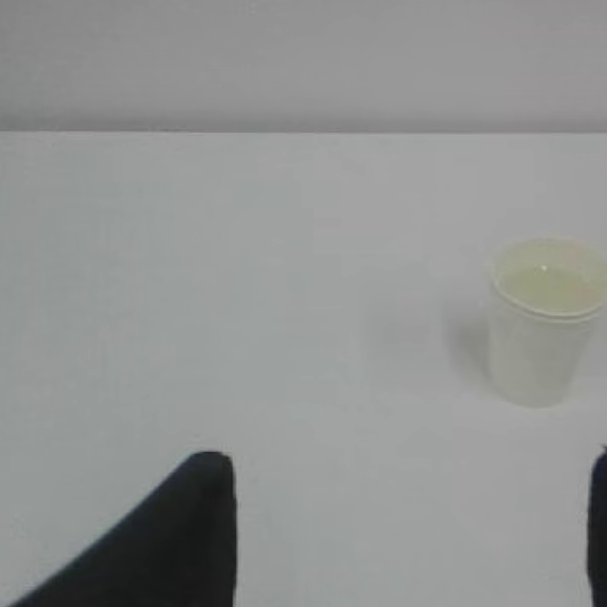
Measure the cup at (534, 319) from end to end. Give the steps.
Physical size ~ 10.2 cm
Edge pixels: (502, 395), (568, 240)
Size in the image = sqrt((568 - 502)**2 + (395 - 240)**2) = 168 px
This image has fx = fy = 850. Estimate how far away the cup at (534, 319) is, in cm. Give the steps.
Distance = focal length * physical size / size in the image = 850 * 10.2 / 168 = 51.6 cm
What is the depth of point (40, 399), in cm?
49.4
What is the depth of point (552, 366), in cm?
48.6
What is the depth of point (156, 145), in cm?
71.2
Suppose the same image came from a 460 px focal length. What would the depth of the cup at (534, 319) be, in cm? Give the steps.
Distance = focal length * physical size / size in the image = 460 * 10.2 / 168 = 27.9 cm
